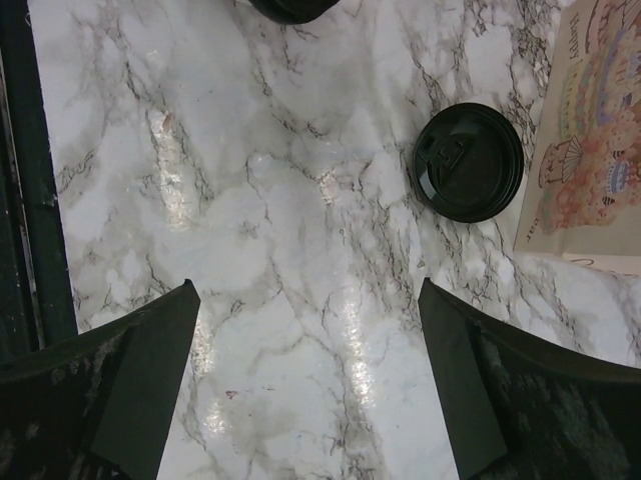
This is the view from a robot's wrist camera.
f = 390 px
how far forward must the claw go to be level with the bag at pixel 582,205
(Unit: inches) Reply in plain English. Looking down the gripper's axis, the fingertips are behind the bag at pixel 582,205 by 3.9 inches.
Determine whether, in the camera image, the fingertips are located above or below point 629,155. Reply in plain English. The fingertips appear below point 629,155 in the camera image.
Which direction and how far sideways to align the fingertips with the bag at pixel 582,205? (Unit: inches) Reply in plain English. The side-to-side move that centers the gripper on the bag at pixel 582,205 is 6.9 inches right.
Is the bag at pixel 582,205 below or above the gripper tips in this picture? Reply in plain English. In the picture, the bag at pixel 582,205 is above the gripper tips.
